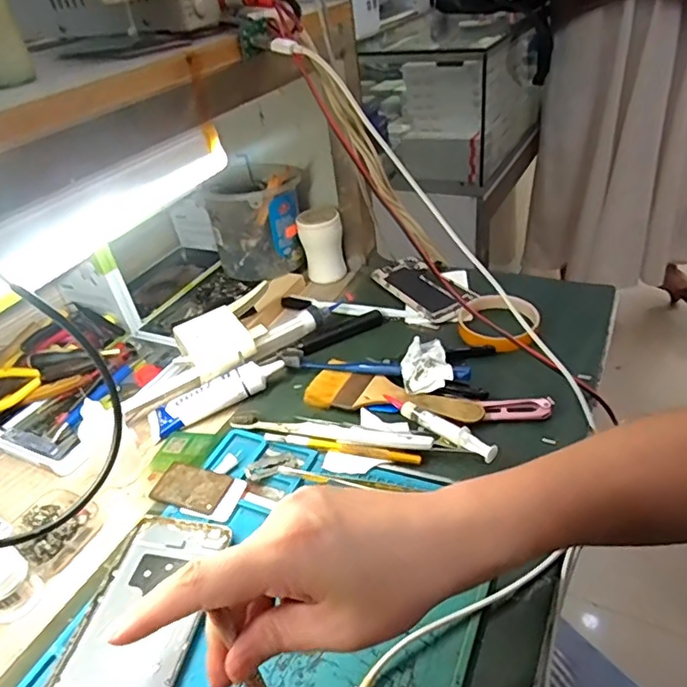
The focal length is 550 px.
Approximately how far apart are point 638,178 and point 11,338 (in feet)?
5.003

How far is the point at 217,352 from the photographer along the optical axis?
53.7cm

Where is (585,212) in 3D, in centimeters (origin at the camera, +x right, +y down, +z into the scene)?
(69.4, -37.4, 156.6)

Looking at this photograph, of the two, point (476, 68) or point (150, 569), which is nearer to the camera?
point (150, 569)

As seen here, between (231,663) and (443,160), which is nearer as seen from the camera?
(231,663)

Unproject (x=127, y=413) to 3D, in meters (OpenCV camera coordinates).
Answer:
(-0.204, 0.066, 0.523)

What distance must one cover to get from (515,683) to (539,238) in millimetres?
1583

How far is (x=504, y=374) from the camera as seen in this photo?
52.0 centimetres

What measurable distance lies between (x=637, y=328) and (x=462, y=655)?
165.4 cm

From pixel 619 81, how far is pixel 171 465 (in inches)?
55.99

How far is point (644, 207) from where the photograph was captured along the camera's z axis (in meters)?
1.525

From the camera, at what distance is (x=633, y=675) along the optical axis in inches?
38.67

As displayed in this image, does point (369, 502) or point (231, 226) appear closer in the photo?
point (369, 502)

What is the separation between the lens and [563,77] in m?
1.386

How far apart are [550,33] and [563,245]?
1.950ft

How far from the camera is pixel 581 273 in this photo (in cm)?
172.2

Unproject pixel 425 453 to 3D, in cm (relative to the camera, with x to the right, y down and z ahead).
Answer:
(6.7, 9.0, 44.4)

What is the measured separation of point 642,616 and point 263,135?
107.7 cm

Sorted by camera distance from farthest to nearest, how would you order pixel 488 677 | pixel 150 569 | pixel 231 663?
1. pixel 150 569
2. pixel 488 677
3. pixel 231 663

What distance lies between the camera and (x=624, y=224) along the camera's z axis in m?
1.560

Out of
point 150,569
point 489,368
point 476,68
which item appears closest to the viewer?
point 150,569

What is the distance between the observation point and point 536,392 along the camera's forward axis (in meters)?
0.492

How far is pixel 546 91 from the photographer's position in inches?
56.38
